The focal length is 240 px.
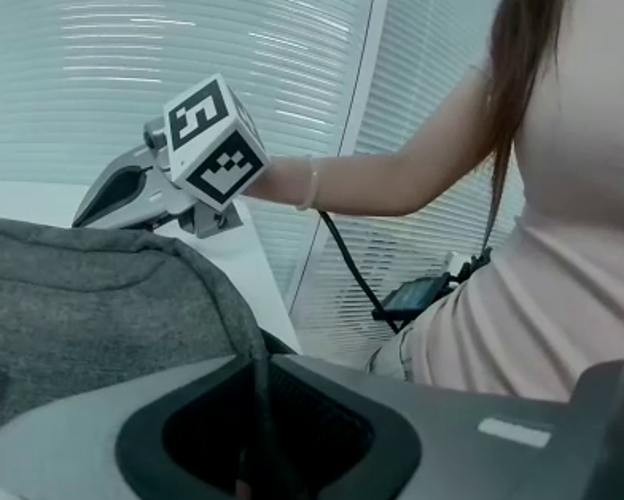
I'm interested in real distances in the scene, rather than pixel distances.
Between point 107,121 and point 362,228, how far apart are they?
2.098 feet

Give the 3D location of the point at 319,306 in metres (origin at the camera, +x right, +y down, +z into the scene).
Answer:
(0.024, 0.171, 0.724)

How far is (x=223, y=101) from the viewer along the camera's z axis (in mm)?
146

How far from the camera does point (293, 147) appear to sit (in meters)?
0.480

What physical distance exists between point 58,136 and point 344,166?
0.537m

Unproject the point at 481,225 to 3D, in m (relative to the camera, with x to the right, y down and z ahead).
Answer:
(0.660, -0.087, 0.868)

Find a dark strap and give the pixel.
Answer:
(269, 473)

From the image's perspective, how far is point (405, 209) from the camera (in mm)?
311

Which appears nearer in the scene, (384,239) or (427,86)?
(427,86)

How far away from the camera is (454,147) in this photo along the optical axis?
0.908 ft

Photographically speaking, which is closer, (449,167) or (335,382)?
(335,382)

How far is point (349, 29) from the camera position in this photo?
0.393 metres

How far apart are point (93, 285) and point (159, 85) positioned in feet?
1.331

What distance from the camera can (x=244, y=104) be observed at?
401 mm

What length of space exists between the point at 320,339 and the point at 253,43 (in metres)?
0.839

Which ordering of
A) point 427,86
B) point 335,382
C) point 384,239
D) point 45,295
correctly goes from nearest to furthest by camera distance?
point 335,382 < point 45,295 < point 427,86 < point 384,239

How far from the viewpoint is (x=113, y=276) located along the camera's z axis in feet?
0.426

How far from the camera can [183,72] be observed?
32.9 centimetres
